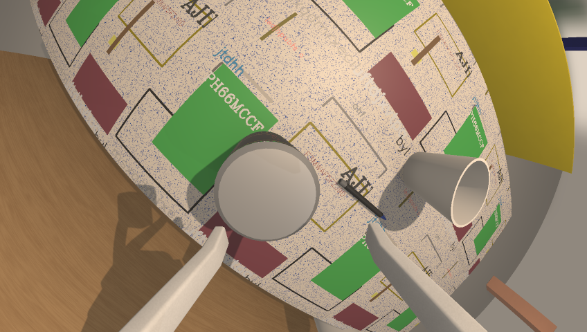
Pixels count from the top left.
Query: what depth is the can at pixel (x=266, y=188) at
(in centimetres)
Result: About 13.8 cm.
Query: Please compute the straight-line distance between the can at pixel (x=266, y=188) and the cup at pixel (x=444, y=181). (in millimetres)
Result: About 189 mm.
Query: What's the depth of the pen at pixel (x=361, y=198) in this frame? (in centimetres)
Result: About 26.8 cm.
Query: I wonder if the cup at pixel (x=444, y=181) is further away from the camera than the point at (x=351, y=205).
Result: Nope.
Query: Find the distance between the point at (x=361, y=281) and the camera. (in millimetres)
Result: About 318 mm.
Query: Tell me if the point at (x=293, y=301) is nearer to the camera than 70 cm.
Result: Yep.
